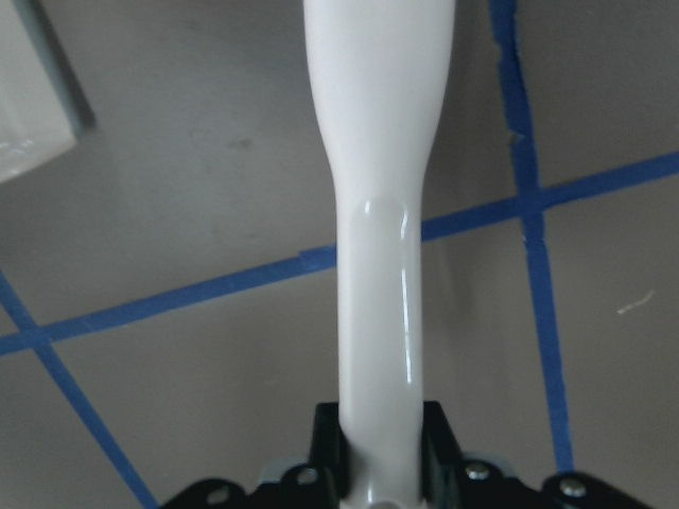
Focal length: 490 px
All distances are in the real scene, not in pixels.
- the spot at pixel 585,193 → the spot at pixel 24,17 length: 8.8 in
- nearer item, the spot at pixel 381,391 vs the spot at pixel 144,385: The spot at pixel 381,391
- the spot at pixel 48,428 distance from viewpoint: 10.2 in
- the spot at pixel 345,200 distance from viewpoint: 5.5 in
